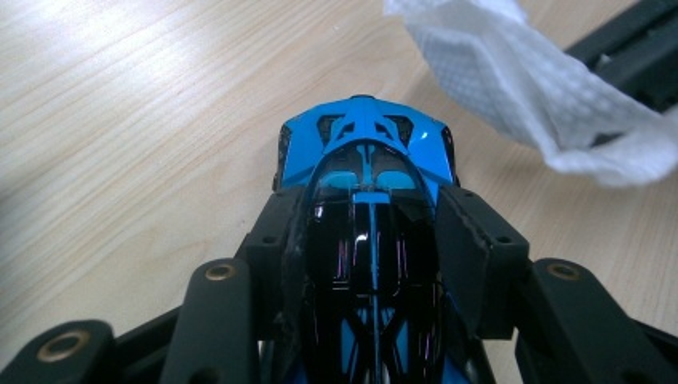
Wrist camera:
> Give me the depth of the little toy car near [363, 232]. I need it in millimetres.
approximately 89 mm
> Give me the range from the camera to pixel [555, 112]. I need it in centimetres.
approximately 9.8 cm
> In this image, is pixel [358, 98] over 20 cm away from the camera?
no
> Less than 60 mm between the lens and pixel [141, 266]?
no
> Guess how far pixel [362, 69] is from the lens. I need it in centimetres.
approximately 18.4 cm
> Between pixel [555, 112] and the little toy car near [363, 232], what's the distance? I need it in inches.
approximately 2.6 in
